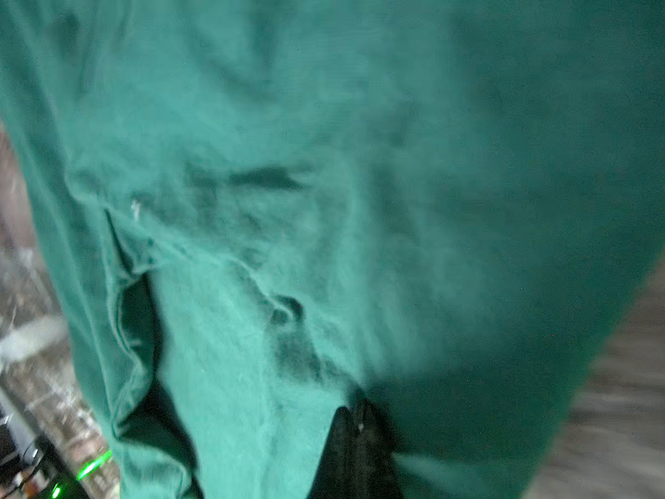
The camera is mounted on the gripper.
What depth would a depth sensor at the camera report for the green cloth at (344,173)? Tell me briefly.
About 0.072 meters.
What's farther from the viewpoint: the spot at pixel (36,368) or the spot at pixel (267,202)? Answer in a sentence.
It would be the spot at pixel (36,368).
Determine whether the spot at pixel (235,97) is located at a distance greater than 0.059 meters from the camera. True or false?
true
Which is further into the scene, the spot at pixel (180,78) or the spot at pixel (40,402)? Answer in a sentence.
The spot at pixel (40,402) is deeper.
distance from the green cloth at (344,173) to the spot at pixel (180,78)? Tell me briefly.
0.063 meters
